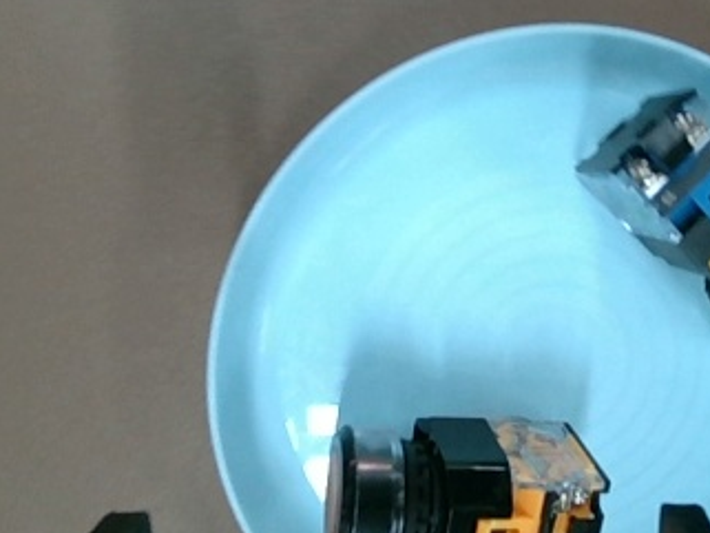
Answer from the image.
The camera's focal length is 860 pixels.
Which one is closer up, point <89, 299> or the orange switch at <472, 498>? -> The orange switch at <472, 498>.
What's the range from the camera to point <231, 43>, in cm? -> About 22.9 cm.
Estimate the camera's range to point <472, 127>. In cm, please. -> About 22.9 cm.
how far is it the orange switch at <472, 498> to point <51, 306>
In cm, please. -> About 12.2 cm.
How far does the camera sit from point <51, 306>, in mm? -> About 241 mm.
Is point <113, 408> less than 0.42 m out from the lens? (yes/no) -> Yes.
